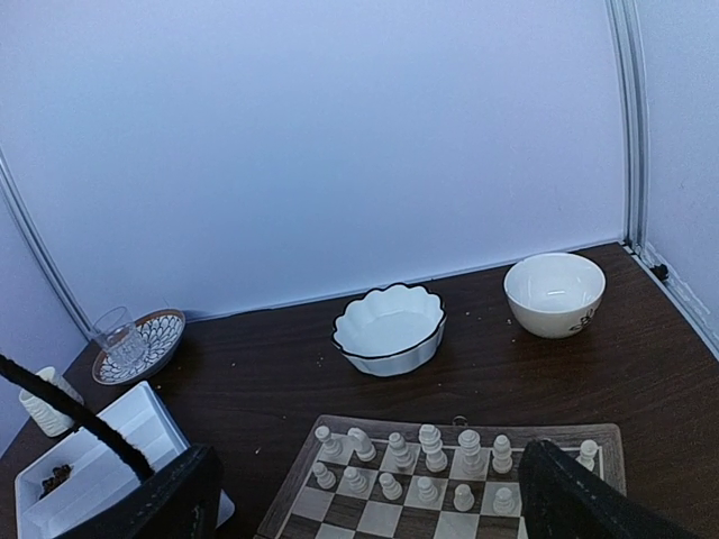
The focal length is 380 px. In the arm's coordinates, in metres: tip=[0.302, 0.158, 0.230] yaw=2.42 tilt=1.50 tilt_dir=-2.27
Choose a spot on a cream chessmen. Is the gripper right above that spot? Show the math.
Cream chessmen: pixel (428, 460)
Spot straight below the gripper: below the image
Offset right in the image ≈ -0.007 m
Offset up in the image ≈ 0.117 m
Image right, in the arm's axes = (cos(yaw), sin(yaw)) = (cos(2.42), sin(2.42)) = (-0.751, 0.661)
Image up, in the arm's axes = (-sin(yaw), cos(yaw)) = (-0.661, -0.751)
Move = offset right · image right + offset up · image up = -0.007 · (-0.751, 0.661) + 0.117 · (-0.661, -0.751) = (-0.072, -0.092) m
Goal = tip + move = (0.302, 0.158) + (-0.072, -0.092) = (0.230, 0.066) m
Distance to move = √((-0.072)² + (-0.092)²) = 0.117 m
Lined up (within 0.02 m)? 0.117 ≥ 0.02, so no
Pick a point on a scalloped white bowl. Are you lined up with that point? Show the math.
Scalloped white bowl: pixel (389, 325)
Spot straight below the gripper: below the image
Offset right in the image ≈ -0.036 m
Offset up in the image ≈ 0.349 m
Image right, in the arm's axes = (cos(yaw), sin(yaw)) = (cos(2.42), sin(2.42)) = (-0.751, 0.661)
Image up, in the arm's axes = (-sin(yaw), cos(yaw)) = (-0.661, -0.751)
Move = offset right · image right + offset up · image up = -0.036 · (-0.751, 0.661) + 0.349 · (-0.661, -0.751) = (-0.204, -0.286) m
Goal = tip + move = (0.302, 0.158) + (-0.204, -0.286) = (0.098, -0.128) m
Distance to move = √((-0.204)² + (-0.286)²) = 0.351 m
Lined up (within 0.02 m)? 0.351 ≥ 0.02, so no
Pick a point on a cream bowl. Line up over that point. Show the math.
Cream bowl: pixel (553, 292)
Spot straight below the gripper: below the image
Offset right in the image ≈ 0.173 m
Offset up in the image ≈ 0.301 m
Image right, in the arm's axes = (cos(yaw), sin(yaw)) = (cos(2.42), sin(2.42)) = (-0.751, 0.661)
Image up, in the arm's axes = (-sin(yaw), cos(yaw)) = (-0.661, -0.751)
Move = offset right · image right + offset up · image up = 0.173 · (-0.751, 0.661) + 0.301 · (-0.661, -0.751) = (-0.329, -0.112) m
Goal = tip + move = (0.302, 0.158) + (-0.329, -0.112) = (-0.027, 0.046) m
Distance to move = √((-0.329)² + (-0.112)²) = 0.348 m
Already lined up (within 0.02 m)? 0.348 ≥ 0.02, so no
